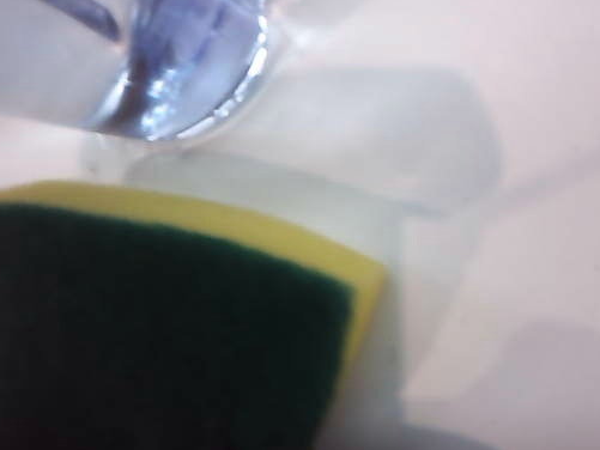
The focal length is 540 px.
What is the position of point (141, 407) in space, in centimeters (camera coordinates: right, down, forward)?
(-2.7, 3.1, 9.4)

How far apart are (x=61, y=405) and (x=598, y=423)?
8.6 cm

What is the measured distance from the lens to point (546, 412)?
0.076 meters

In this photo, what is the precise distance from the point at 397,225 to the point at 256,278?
24 millimetres

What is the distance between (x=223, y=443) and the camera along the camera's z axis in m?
0.088

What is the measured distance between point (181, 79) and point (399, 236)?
4.6 cm

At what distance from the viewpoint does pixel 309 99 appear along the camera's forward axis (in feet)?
0.289

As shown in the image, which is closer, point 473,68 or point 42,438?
point 473,68

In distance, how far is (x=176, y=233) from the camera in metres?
0.092

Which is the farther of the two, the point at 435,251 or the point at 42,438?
the point at 42,438

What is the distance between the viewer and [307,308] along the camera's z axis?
8.4cm

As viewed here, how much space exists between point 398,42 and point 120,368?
0.231 ft

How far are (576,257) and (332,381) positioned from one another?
39mm

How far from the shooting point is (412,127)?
0.082 m

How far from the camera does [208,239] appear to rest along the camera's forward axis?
0.091 meters

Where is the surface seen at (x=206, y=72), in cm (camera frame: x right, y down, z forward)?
(-1.6, -2.6, 9.4)

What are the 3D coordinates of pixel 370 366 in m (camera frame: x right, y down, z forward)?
(0.011, 0.022, 0.083)

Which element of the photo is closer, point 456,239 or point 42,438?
point 456,239

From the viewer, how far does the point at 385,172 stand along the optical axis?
8.4cm

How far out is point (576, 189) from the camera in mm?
73
